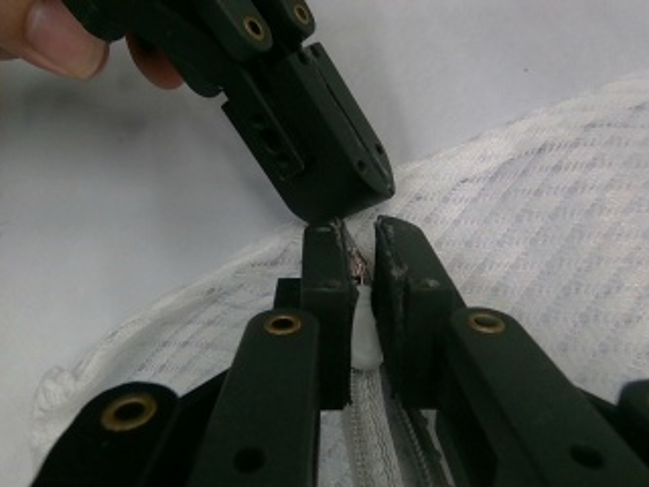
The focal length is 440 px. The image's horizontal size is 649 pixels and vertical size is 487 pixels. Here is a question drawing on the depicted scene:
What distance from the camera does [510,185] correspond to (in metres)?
0.111

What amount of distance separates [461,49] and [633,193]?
0.072 metres

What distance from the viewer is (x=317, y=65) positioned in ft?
0.320

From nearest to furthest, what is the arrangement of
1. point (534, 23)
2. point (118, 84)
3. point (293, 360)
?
point (293, 360) → point (534, 23) → point (118, 84)

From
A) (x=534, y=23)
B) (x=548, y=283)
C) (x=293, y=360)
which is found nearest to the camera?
(x=293, y=360)

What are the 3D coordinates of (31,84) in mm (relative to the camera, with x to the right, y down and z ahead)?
(-131, -71, 198)

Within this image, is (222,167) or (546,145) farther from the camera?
(222,167)

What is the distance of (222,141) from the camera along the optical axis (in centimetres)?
14.9

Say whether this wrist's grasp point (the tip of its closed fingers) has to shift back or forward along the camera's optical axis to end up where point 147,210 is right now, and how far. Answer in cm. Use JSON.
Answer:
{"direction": "forward", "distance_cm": 3.0}

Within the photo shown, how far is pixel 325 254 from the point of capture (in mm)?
84

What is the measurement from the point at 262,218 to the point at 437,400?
74 millimetres

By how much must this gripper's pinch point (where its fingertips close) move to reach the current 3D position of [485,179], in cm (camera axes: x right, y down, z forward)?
(3.1, -2.5, 0.2)

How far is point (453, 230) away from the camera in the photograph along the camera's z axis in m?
0.110

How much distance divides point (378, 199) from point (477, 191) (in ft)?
0.112

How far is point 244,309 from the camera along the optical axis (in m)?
0.104

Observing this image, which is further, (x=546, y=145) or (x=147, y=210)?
(x=147, y=210)

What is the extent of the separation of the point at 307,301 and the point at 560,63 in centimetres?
11.2

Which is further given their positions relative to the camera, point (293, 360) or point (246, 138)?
point (246, 138)

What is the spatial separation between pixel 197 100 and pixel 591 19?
13.4 cm

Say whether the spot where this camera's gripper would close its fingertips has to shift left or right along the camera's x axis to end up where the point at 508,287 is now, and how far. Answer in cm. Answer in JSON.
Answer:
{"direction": "right", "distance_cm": 3.1}

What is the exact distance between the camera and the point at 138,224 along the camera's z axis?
0.459ft

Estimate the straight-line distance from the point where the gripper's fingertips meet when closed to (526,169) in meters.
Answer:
0.049

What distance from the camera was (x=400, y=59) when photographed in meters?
0.147

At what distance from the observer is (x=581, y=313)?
93mm

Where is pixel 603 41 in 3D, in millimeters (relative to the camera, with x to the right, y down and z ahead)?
(84, -61, 130)

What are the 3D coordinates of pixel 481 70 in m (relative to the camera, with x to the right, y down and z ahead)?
(0.049, -0.054, 0.136)
